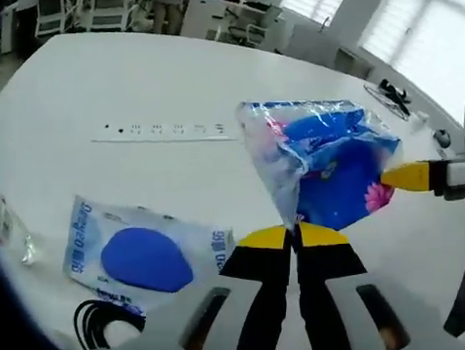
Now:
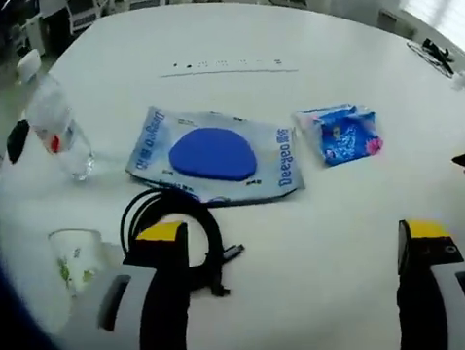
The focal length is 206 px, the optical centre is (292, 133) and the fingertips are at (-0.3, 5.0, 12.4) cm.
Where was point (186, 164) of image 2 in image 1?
[119, 271]
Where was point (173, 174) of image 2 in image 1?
[108, 281]
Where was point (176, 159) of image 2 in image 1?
[109, 264]
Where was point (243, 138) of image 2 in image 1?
[174, 243]
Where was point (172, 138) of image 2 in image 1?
[102, 238]
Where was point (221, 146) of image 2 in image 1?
[151, 251]
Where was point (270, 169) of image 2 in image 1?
[207, 282]
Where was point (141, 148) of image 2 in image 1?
[72, 249]
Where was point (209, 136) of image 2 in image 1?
[139, 237]
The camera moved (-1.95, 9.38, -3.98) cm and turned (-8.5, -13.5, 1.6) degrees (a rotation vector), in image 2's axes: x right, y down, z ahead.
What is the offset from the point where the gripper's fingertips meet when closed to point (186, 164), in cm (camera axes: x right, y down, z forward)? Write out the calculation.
In image 1: (119, 271)
Lens distortion: too large to triangulate
Depth ≈ 22.0 cm
Right of the camera ≈ -12.7 cm
Down from the camera ≈ 3.7 cm
Offset = (right, down, depth) - fingertips = (-12.7, 3.7, 22.0) - (-0.3, 5.0, 12.4) = (-12.4, -1.3, 9.6) cm
Would the fingertips close on that exact spot? no
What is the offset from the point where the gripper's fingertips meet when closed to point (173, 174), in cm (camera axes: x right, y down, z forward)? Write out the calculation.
In image 1: (108, 281)
Lens distortion: too large to triangulate
Depth ≈ 20.9 cm
Right of the camera ≈ -14.0 cm
Down from the camera ≈ 4.8 cm
Offset = (right, down, depth) - fingertips = (-14.0, 4.8, 20.9) - (-0.3, 5.0, 12.4) = (-13.7, -0.2, 8.5) cm
Would the fingertips close on that exact spot? no
